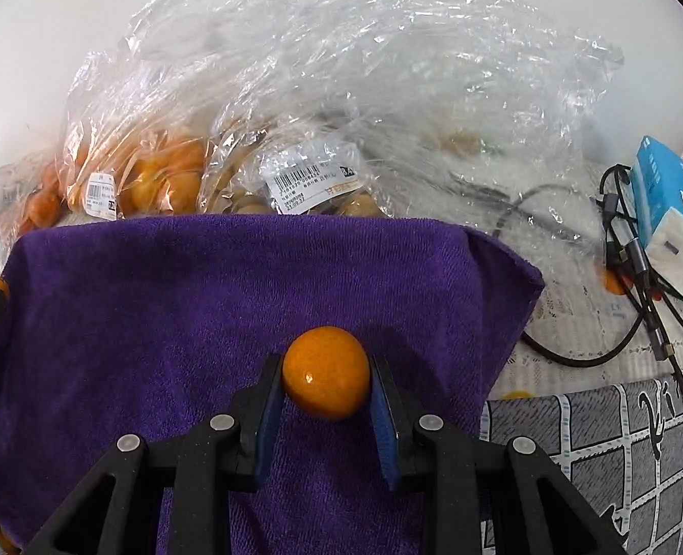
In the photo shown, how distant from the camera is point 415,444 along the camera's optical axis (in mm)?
71

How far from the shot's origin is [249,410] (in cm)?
7.9

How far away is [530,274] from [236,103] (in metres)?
0.208

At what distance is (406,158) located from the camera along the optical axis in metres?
0.163

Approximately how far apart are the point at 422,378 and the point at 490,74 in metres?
0.168

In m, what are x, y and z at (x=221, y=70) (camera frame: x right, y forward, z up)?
(-0.083, 0.176, 0.148)

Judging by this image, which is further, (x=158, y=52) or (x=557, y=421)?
(x=158, y=52)

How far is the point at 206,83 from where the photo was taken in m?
0.181

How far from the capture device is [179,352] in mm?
137

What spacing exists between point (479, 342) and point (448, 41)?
157mm

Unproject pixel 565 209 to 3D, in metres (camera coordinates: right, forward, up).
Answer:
(0.146, 0.163, 0.044)

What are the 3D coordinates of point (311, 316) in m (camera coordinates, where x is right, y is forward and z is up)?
(-0.013, 0.139, -0.017)

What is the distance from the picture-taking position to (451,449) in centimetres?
6.5

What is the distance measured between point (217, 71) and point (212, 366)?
0.646 feet

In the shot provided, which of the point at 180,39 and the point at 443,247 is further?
the point at 180,39

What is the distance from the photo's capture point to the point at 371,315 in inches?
5.36

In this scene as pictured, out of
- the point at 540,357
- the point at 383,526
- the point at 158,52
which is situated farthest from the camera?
the point at 158,52

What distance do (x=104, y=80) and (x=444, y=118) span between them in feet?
0.844

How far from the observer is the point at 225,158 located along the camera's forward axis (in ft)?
0.557

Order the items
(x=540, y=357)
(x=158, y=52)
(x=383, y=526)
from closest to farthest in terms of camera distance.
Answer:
(x=383, y=526) < (x=540, y=357) < (x=158, y=52)

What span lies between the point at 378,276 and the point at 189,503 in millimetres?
111

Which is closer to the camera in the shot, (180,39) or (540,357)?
(540,357)

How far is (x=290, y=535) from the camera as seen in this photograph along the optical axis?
0.090 m
